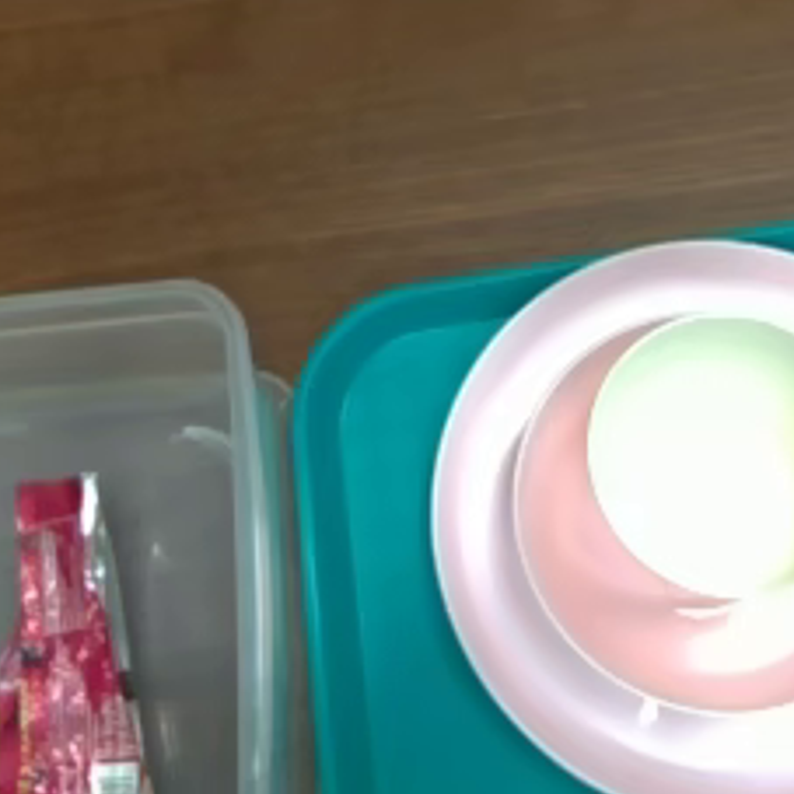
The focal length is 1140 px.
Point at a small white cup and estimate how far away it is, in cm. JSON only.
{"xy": [736, 438], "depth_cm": 30.3}
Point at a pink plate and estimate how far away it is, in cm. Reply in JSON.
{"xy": [764, 771], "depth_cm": 34.2}
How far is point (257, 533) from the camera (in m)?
0.309
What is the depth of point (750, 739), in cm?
34.7
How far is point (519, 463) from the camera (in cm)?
36.8
